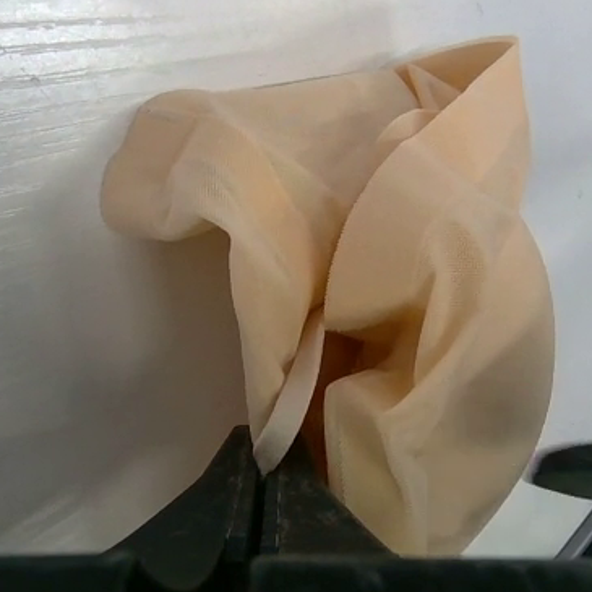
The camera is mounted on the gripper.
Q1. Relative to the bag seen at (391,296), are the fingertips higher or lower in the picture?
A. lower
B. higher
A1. A. lower

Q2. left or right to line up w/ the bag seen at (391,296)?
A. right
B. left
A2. A. right

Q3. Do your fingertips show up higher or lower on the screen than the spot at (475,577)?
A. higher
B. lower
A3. A. higher

